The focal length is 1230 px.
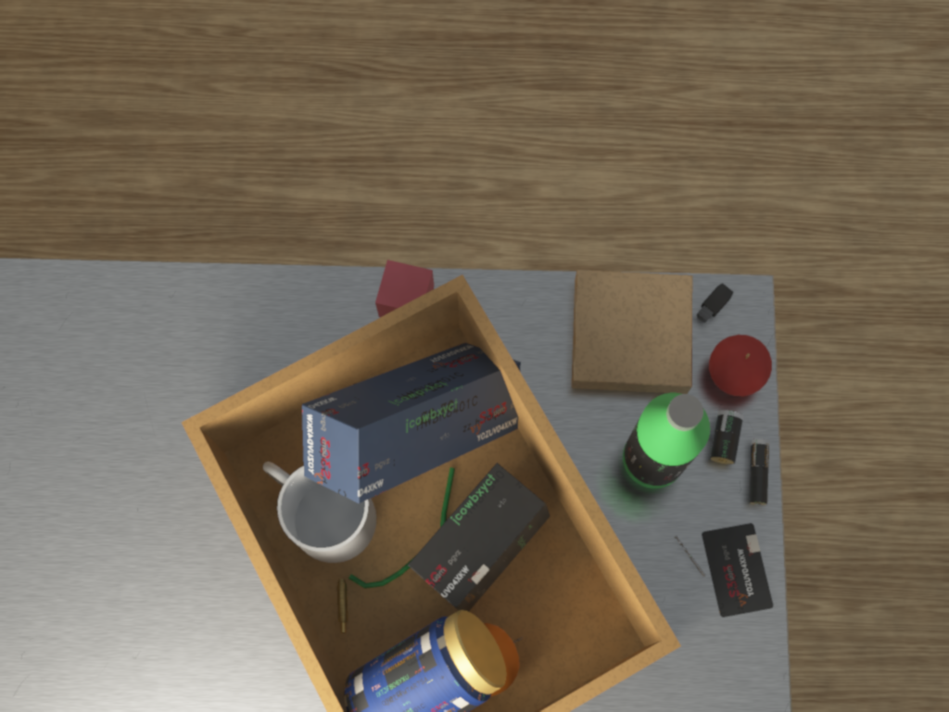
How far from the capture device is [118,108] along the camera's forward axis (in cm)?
223.7

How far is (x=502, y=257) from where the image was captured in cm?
215.4

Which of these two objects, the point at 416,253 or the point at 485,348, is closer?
the point at 485,348

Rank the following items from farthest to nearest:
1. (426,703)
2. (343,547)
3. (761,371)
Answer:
(761,371) > (343,547) > (426,703)

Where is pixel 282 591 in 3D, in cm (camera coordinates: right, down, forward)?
(-17.3, 21.1, 110.5)

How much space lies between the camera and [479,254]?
7.072ft

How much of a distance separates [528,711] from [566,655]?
6.4 centimetres

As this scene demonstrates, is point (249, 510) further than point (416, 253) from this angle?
No

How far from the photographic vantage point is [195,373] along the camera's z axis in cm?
128.5

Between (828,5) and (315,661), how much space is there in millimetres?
1712

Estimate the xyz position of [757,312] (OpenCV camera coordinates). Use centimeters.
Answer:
(29.9, -4.6, 130.0)

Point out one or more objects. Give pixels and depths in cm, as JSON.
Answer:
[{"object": "card", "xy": [737, 570], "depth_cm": 122.5}, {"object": "block", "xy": [401, 286], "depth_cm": 125.9}]

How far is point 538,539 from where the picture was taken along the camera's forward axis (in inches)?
48.51

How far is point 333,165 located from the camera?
2204mm

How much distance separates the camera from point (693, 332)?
1.294 m

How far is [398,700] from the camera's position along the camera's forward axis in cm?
107.0

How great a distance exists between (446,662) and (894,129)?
1552 mm

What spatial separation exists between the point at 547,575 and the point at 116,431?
0.466 m
